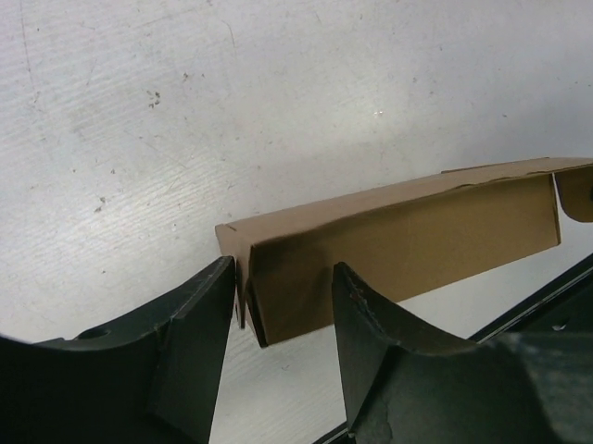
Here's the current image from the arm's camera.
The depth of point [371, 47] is 28 cm.
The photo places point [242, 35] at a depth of 26 cm.
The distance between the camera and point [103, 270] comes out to 23 cm.
